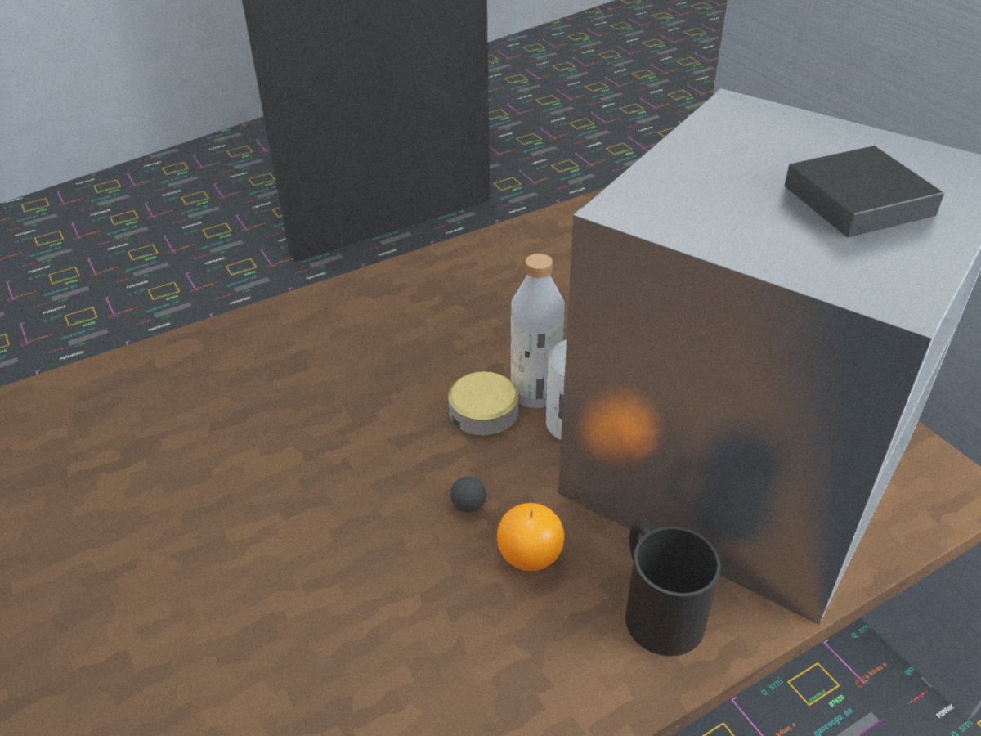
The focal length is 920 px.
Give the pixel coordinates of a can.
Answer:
[483, 403]

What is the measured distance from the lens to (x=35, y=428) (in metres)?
1.125

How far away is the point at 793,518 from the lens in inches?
33.23

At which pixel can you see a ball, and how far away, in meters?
(468, 494), 0.991 meters

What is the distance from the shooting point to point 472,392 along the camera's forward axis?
3.652 feet

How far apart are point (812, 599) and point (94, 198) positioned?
2629mm

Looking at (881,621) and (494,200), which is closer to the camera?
(881,621)

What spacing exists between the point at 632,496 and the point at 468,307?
43.9 centimetres

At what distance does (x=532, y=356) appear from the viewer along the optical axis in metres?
1.087

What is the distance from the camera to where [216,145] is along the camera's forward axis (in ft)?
10.251

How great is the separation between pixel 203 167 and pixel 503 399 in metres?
2.248

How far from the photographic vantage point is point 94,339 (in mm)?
2344

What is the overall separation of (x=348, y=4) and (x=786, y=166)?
1677 millimetres

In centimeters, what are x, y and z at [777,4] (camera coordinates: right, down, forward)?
(43.0, -54.5, 137.6)

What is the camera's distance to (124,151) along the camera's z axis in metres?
3.028

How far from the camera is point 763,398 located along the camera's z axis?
786 millimetres

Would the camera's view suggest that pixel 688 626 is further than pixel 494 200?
No

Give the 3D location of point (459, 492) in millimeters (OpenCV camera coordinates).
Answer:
(-33, 135, 993)

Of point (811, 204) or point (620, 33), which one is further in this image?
point (620, 33)
